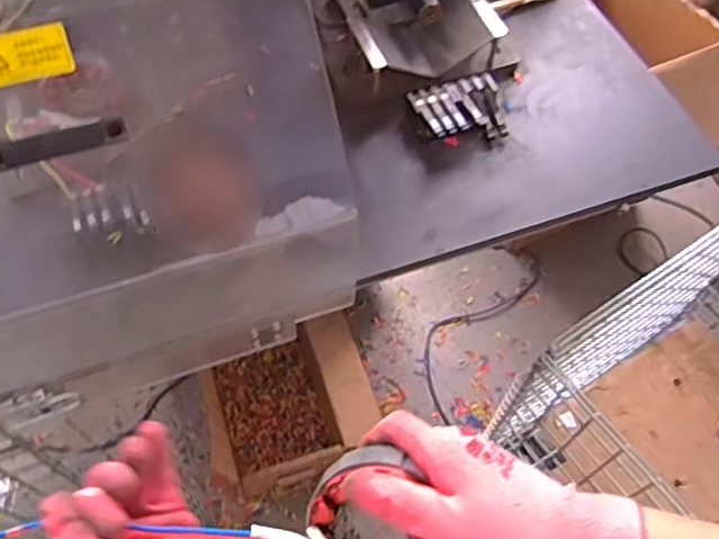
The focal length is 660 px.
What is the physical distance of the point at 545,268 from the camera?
1.618 meters

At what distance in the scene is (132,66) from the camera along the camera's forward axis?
0.786 m

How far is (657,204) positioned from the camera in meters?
1.719

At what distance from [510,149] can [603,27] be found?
259 mm

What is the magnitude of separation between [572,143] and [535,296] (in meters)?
0.804

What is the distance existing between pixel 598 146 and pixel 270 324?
0.454m

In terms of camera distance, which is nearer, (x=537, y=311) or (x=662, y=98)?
(x=662, y=98)

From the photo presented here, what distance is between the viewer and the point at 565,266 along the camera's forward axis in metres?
1.615

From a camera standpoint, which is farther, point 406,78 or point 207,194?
point 207,194

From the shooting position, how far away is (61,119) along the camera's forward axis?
0.749m

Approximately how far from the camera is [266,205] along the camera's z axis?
1027 millimetres

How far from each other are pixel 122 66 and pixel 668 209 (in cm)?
141.4

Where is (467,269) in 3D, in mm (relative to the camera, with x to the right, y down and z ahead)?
(256, 1, 1616)

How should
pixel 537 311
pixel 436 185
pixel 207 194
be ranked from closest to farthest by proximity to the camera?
pixel 436 185
pixel 207 194
pixel 537 311

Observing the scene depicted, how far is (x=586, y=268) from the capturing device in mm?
1614

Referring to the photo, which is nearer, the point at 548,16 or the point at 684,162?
the point at 684,162

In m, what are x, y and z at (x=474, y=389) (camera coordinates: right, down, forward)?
(0.250, 0.265, 1.467)

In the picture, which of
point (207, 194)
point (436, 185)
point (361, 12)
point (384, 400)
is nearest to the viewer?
point (436, 185)

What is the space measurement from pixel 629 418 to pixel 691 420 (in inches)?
4.35

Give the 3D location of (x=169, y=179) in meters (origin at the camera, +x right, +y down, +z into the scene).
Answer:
(-0.297, -0.140, 1.026)

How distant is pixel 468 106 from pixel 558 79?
0.159m

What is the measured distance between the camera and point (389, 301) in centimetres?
158.0

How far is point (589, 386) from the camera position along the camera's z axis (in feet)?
4.441
